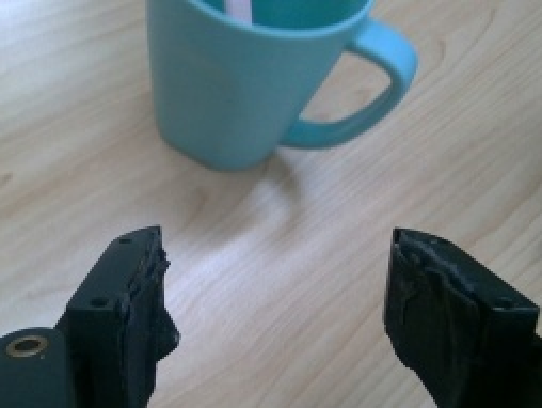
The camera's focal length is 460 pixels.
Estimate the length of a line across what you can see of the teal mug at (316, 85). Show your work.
Real size ≈ 11.2 cm
Edge pixels: (152, 85), (408, 85)
Size in the image = 408 - 152 = 256 px
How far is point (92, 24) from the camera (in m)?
0.268
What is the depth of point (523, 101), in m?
0.316
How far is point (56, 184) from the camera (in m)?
0.226
